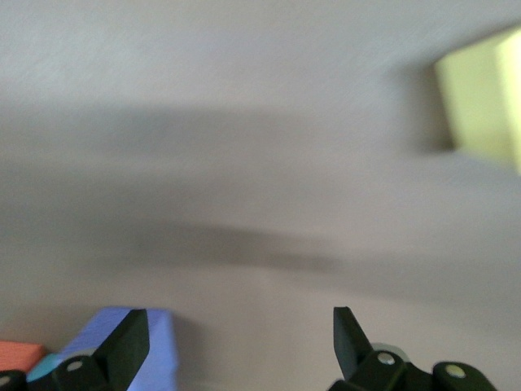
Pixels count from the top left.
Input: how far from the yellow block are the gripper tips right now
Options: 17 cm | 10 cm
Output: 17 cm
